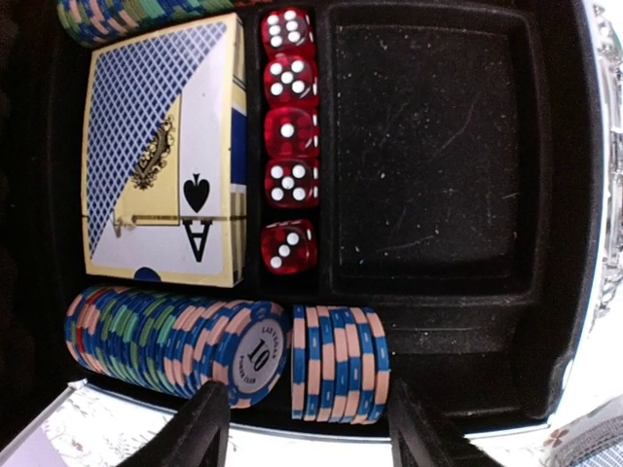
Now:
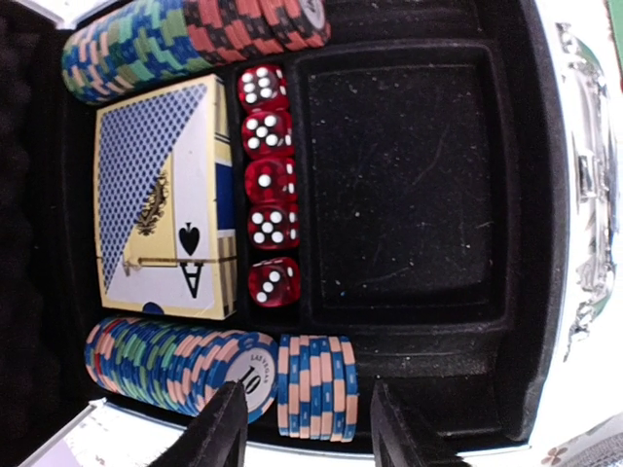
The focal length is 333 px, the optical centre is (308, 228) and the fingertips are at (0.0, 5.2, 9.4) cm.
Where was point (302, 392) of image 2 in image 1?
[325, 369]
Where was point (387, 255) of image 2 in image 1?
[412, 221]
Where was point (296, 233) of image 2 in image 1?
[318, 192]
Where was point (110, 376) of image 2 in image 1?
[94, 353]
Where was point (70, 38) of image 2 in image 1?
out of view
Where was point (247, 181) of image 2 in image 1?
[266, 131]
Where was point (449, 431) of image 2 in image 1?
[469, 410]
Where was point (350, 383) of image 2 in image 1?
[381, 358]
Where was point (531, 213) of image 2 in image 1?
[564, 185]
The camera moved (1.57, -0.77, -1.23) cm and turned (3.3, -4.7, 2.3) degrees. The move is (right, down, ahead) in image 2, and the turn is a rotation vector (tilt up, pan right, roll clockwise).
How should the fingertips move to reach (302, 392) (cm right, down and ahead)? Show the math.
Same point in image 1: (325, 369)
Lens distortion: large, but it has little effect on this depth
With the camera's turn undone = (325, 369) rotated by (-3.3, 4.7, -2.3) degrees = (360, 392)
Disparity in x = 360 - 302 = 58 px
Pixels from centre = 360 - 308 = 52 px
Depth = (focal length * move right - pixels from centre * move ahead) / disparity = (333 * 1.57 - 52 * (-1.23)) / 58 = (522.81 - (-63.96)) / 58 = 586.77 / 58 = 10.1 cm
Right of the camera ≈ -0.2 cm
Down from the camera ≈ 5.4 cm
Offset = (right, down, depth) - fingertips = (-0.2, 5.4, 10.1) - (0.0, 5.2, 9.4) = (-0.2, 0.2, 0.7) cm
Would the fingertips close on that exact spot? maybe
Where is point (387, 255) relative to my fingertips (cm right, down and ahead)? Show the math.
Same point in image 1: (412, 221)
Lens distortion: small
With the camera's turn undone = (412, 221) rotated by (-3.3, 4.7, -2.3) degrees = (443, 235)
Disparity in x = 443 - 387 = 56 px
Pixels from centre = 443 - 308 = 135 px
Depth = (focal length * move right - pixels from centre * move ahead) / disparity = (333 * 1.57 - 135 * (-1.23)) / 56 = (522.81 - (-166.05)) / 56 = 688.86 / 56 = 12.3 cm
Right of the camera = (x - centre x) * depth / focal length = (387 - 308) * 12.3 / 333 = 2.9 cm
Down from the camera = (y - centre y) * depth / focal length = (255 - 228) * 12.3 / 333 = 1.0 cm
Offset = (right, down, depth) - fingertips = (2.9, 1.0, 12.3) - (0.0, 5.2, 9.4) = (2.9, -4.2, 2.9) cm
Would the fingertips close on that exact spot? no
